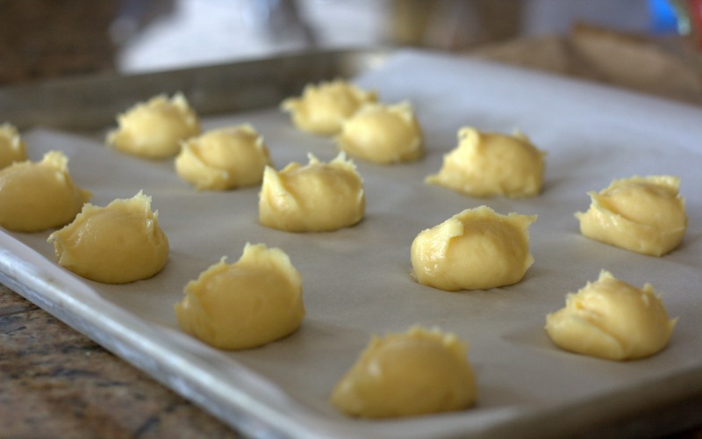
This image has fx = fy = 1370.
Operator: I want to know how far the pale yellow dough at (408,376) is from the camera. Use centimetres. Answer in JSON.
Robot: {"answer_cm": 44.3}
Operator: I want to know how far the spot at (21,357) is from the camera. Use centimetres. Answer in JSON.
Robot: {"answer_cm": 49.0}
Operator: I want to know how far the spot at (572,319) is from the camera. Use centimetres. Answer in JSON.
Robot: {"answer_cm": 49.3}
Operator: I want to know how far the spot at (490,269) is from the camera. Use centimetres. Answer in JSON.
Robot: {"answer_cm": 56.2}
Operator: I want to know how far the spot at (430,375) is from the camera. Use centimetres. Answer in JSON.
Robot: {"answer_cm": 44.2}
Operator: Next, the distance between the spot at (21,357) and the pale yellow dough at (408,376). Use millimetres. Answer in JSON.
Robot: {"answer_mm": 143}
